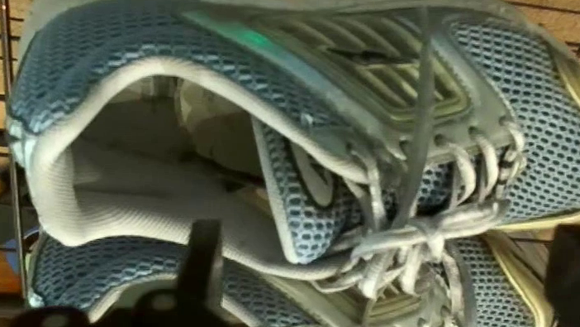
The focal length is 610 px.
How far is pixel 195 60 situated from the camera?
0.618ft

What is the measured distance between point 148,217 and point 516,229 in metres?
0.170

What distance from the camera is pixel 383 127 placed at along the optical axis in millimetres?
200

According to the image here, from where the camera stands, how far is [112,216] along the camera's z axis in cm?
20.3

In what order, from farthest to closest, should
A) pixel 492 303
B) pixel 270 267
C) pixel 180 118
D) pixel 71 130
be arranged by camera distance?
pixel 492 303 → pixel 180 118 → pixel 270 267 → pixel 71 130

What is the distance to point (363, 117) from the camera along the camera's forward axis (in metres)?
0.198

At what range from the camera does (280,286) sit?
0.236 metres

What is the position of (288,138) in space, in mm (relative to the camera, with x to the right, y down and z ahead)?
(0, -7, 185)

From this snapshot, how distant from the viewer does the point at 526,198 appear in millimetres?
265

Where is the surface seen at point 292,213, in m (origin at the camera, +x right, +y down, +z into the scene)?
(0.001, 0.015, 0.187)

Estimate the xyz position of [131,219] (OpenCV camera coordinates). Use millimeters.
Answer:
(-55, 19, 207)

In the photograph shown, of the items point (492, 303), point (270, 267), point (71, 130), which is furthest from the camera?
point (492, 303)

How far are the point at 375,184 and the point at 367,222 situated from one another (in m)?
0.015

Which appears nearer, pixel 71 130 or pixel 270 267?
pixel 71 130

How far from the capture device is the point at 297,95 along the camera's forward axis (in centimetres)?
18.9

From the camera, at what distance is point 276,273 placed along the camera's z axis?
209 millimetres

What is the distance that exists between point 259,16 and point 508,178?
119mm

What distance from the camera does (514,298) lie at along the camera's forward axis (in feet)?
0.989

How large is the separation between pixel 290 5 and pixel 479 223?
106 mm

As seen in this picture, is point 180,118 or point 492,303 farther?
point 492,303

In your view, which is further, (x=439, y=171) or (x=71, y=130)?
(x=439, y=171)

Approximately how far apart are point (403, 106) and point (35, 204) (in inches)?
4.89
